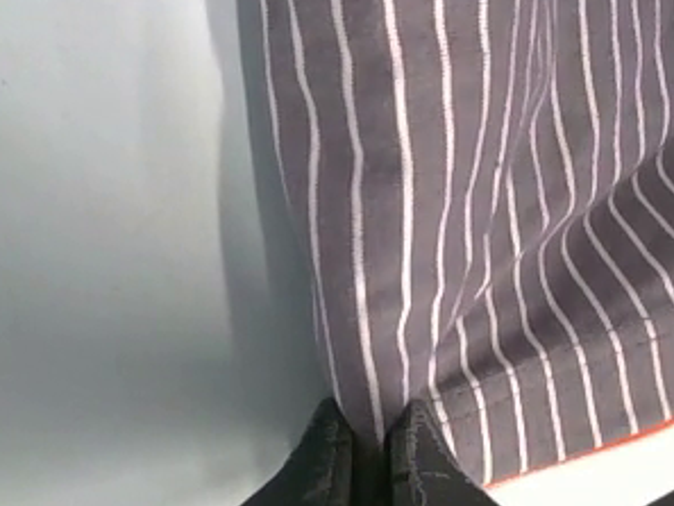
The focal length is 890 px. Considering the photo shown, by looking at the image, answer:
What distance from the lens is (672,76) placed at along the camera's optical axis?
0.159 meters

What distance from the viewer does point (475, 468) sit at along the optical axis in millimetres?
156

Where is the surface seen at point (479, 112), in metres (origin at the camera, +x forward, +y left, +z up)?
(0.130, -0.021, 0.020)

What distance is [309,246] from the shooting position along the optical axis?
13.0 centimetres

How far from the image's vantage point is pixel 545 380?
156 millimetres

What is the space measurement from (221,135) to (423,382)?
5.0cm

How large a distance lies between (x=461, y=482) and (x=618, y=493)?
12.5 cm

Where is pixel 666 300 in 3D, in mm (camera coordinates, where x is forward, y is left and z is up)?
(159, -60, -9)

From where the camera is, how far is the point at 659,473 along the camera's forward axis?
21.7cm

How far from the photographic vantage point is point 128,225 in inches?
4.87

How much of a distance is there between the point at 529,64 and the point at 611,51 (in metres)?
0.022

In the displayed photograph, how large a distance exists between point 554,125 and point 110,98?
7.2 cm

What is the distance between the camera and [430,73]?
0.407ft

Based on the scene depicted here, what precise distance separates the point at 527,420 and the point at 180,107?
0.269ft

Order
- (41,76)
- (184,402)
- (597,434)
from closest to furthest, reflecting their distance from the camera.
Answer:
(41,76), (184,402), (597,434)

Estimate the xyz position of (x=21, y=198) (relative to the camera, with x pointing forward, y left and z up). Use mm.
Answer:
(115, 40, 7)

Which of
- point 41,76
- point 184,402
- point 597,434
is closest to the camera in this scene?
point 41,76

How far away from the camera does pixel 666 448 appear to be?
0.704 feet

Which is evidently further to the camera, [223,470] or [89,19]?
[223,470]

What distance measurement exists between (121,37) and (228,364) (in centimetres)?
5.2

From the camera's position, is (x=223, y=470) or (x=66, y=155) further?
(x=223, y=470)

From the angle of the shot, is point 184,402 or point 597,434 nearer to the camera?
point 184,402

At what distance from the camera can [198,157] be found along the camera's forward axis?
0.126 meters
